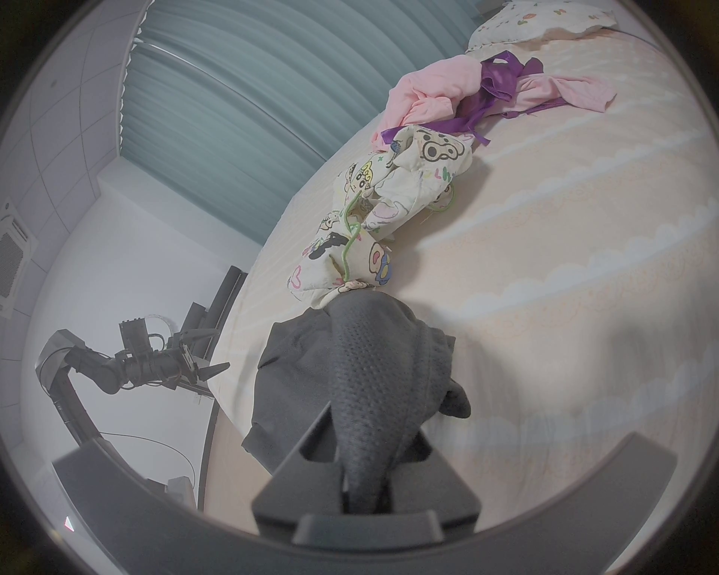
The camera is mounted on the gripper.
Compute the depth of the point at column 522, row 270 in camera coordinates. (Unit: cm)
It's 10.1 centimetres away.
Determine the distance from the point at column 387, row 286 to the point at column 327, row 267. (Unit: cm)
Best guess: 6.7 centimetres.
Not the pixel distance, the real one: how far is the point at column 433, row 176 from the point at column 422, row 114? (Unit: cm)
Roughly 11.1 centimetres in a straight line.
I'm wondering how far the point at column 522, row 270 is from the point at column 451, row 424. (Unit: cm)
Best guess: 10.3 centimetres.
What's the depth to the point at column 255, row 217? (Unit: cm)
Around 211.0 centimetres.
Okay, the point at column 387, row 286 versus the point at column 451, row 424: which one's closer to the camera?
The closer one is the point at column 451, row 424.
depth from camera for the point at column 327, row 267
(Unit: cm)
About 14.4 centimetres from the camera.
